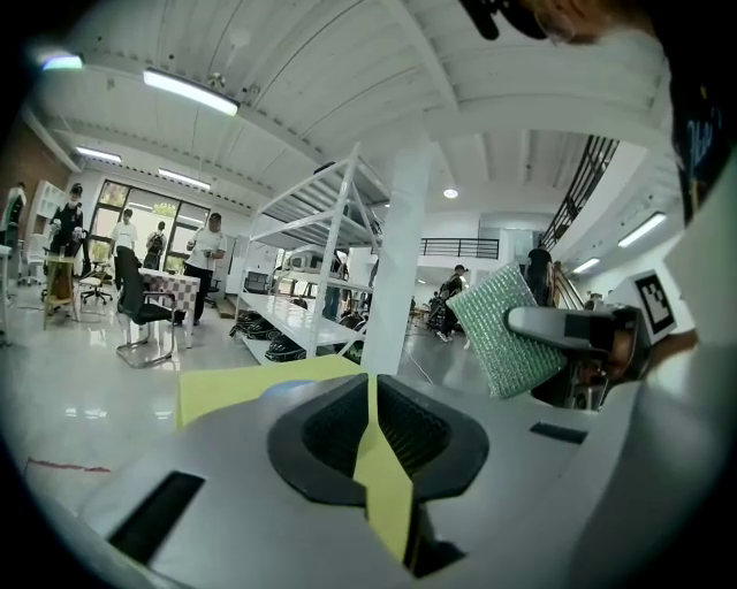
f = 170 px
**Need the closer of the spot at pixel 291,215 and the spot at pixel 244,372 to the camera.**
the spot at pixel 244,372

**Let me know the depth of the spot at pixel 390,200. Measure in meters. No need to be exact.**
approximately 1.3 m

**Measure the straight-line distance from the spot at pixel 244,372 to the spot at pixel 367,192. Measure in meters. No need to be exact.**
approximately 1.6 m

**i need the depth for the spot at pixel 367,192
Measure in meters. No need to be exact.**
approximately 1.4 m

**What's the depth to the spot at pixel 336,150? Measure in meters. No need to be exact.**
approximately 2.1 m

